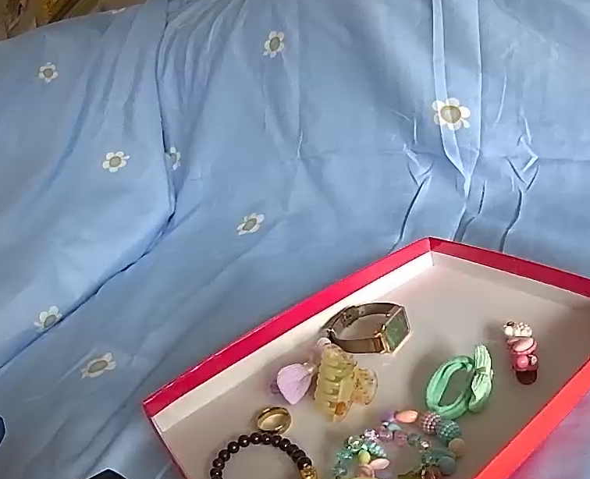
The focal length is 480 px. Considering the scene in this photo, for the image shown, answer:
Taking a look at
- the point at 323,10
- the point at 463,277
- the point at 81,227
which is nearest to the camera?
the point at 463,277

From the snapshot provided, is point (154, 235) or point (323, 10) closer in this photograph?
point (323, 10)

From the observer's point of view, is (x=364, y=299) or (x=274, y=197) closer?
(x=364, y=299)

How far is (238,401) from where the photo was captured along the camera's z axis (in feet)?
1.05

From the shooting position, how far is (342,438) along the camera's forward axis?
10.10 inches

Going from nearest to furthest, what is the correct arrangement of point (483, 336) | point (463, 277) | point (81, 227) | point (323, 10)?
point (483, 336) < point (463, 277) < point (323, 10) < point (81, 227)

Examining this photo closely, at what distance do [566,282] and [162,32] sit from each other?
956 mm

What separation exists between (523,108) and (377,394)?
16.30 inches

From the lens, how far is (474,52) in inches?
21.97

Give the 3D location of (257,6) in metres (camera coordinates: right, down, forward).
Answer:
(-0.086, -0.402, 0.759)

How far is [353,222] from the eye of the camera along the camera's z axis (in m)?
0.60

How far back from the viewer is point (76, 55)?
0.92m

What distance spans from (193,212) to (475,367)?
67.1 cm

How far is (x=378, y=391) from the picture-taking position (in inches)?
11.36

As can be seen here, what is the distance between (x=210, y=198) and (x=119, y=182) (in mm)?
188

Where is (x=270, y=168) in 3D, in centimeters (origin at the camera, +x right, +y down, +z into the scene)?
(-4.1, -10.9, 74.0)

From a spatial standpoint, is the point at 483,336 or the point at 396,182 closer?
the point at 483,336

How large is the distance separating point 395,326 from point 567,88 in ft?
1.28

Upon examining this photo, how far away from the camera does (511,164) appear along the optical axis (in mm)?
515

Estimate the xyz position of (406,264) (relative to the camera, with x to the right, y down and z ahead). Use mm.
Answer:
(99, 21, 419)

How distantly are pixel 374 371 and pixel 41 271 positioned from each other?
611 mm

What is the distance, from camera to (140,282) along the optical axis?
70.4 cm

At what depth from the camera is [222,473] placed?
255mm
